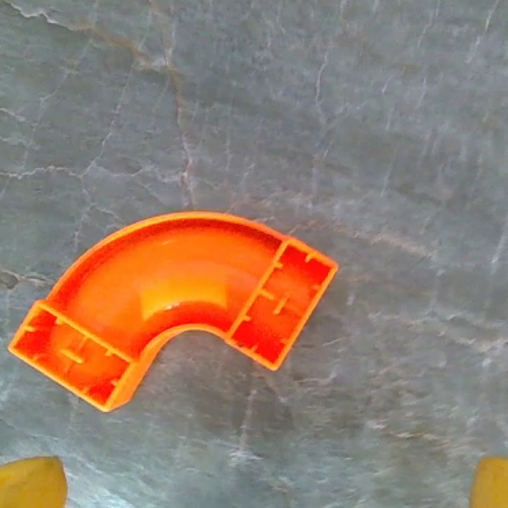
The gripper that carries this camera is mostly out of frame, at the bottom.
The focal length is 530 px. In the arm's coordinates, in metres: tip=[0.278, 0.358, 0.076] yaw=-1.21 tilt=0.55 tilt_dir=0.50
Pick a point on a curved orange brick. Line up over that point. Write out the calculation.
Curved orange brick: at (168, 302)
Going straight down, the gripper lands at: (287, 425)
Error right in the image: about -0.032 m
Error up in the image: about 0.034 m
Image right, in the arm's axes = (cos(yaw), sin(yaw)) = (cos(-1.21), sin(-1.21)) = (0.353, -0.936)
Image up, in the arm's axes = (-sin(yaw), cos(yaw)) = (0.936, 0.353)
Move = error right * image right + error up * image up = -0.032 * (0.353, -0.936) + 0.034 * (0.936, 0.353) = (0.021, 0.042) m
Goal = tip + move = (0.278, 0.358) + (0.021, 0.042) = (0.299, 0.400) m
Length of the move = sqrt(0.021^2 + 0.042^2) = 0.047 m
Lined up before moving (within 0.02 m)? 0.047 >= 0.02, so no
